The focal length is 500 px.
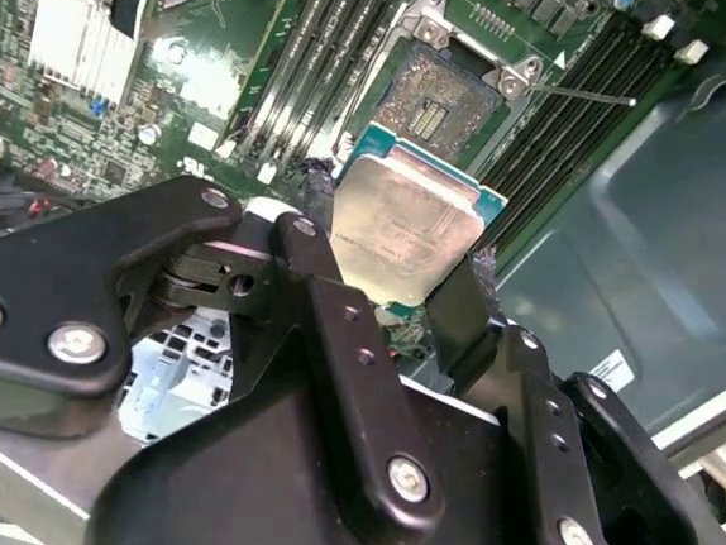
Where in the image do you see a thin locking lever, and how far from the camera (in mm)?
(590, 96), 235 mm

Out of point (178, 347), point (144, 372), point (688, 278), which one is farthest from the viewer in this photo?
point (178, 347)

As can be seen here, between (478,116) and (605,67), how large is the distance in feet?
0.20

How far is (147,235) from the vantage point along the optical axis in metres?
0.08

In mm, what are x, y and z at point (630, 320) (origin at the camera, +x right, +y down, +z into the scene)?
(107, 19, 203)

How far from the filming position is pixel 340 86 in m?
0.24

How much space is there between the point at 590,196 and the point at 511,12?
0.331 feet

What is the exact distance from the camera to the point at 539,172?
0.26 m

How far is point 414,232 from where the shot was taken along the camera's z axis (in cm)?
14.3

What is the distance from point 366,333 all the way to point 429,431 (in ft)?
0.06

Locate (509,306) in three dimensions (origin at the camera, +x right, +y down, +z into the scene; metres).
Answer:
(0.082, 0.019, 0.283)

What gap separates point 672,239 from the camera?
204 millimetres

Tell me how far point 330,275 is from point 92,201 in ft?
0.80

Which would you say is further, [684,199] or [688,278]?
[684,199]

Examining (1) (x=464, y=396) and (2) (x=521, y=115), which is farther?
(2) (x=521, y=115)

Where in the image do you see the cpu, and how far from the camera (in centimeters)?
(411, 224), 14.2 centimeters

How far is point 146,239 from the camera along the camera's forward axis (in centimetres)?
8.3

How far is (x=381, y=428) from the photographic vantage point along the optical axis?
0.07 m

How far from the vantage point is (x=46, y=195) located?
276 millimetres
